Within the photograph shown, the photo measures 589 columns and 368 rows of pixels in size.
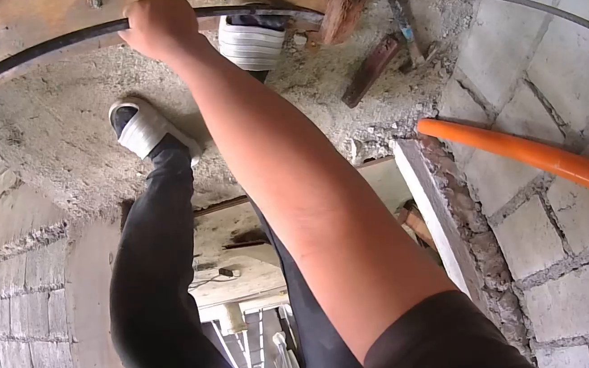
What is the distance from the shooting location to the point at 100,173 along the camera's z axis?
650mm

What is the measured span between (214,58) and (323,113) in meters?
0.522

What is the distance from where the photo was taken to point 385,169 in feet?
4.571

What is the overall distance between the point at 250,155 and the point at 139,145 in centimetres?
45.4

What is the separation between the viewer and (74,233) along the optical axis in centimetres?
73.5

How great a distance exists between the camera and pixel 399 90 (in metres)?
0.737

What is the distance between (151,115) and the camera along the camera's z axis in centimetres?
54.7

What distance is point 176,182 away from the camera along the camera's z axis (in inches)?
19.79

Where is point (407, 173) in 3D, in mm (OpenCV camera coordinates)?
(375, -37, 863)

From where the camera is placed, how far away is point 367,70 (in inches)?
24.06

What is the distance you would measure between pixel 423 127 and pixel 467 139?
19.0 cm

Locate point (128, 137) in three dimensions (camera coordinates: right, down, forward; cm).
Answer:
(-37.7, -10.6, 53.9)

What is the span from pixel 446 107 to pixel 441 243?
1.444ft

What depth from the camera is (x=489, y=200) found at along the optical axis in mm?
686

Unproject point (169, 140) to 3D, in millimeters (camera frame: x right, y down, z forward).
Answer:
(-288, -102, 584)

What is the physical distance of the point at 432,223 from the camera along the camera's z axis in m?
0.771
